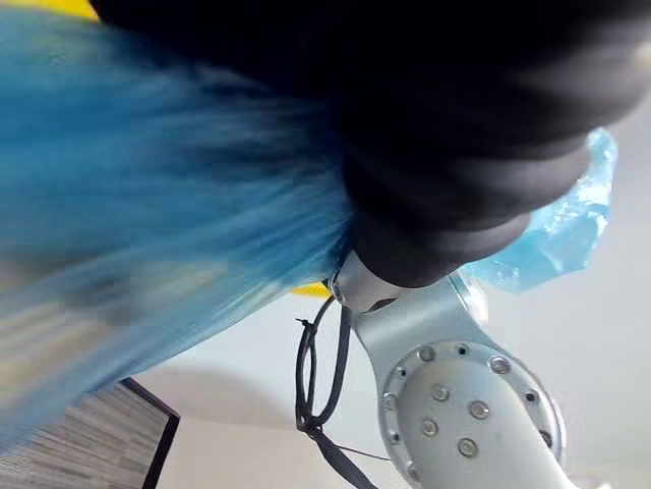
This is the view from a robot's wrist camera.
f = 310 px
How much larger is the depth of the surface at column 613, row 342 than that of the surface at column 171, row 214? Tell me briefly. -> Estimated 388 mm.
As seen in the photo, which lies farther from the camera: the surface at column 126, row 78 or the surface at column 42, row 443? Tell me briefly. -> My answer is the surface at column 42, row 443.
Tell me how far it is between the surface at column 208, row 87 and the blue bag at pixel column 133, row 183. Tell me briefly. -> They're about 27 mm apart.
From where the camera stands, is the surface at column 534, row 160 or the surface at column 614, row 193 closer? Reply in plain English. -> The surface at column 534, row 160, by the look of it.
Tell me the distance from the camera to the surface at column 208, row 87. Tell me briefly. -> Looks like 66 mm.
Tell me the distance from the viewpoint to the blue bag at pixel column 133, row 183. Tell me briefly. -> Estimated at 70 mm.
